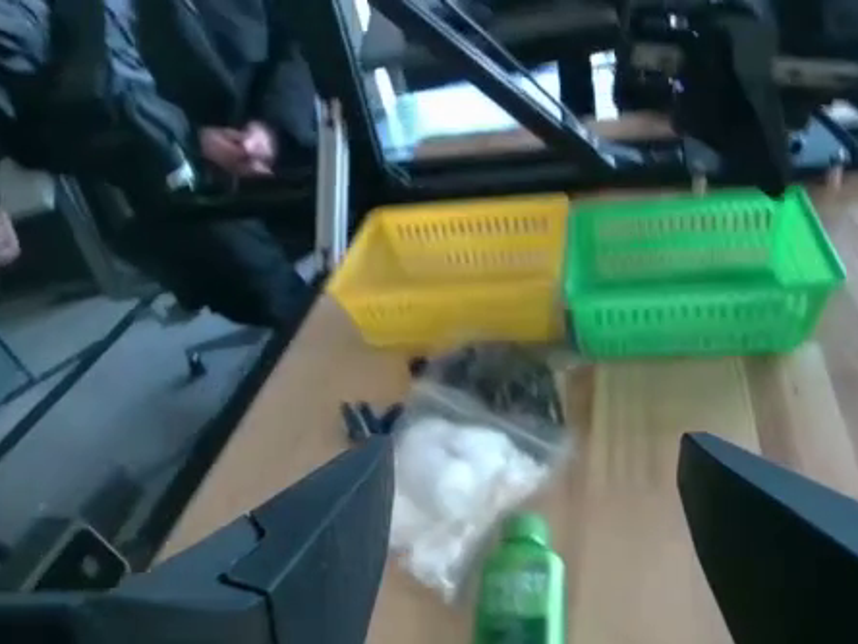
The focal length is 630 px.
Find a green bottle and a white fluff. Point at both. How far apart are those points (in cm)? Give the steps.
Green bottle: at (514, 600), depth ≈ 25.3 cm
White fluff: at (458, 474), depth ≈ 30.7 cm
Difference in the image plane ≈ 4.8 cm
Depth difference = 30.7 − 25.3 = 5.4 cm
Total distance = √(difference in the image plane² + depth difference²) = √(4.8² + 5.4²) = 7.2 cm
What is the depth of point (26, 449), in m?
1.715
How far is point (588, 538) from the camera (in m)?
0.297
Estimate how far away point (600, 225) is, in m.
0.437
